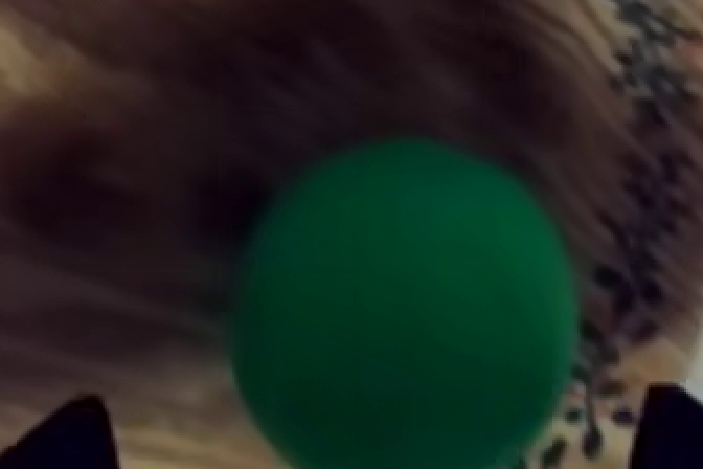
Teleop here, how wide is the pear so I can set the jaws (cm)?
5.9 cm
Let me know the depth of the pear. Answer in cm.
12.2 cm
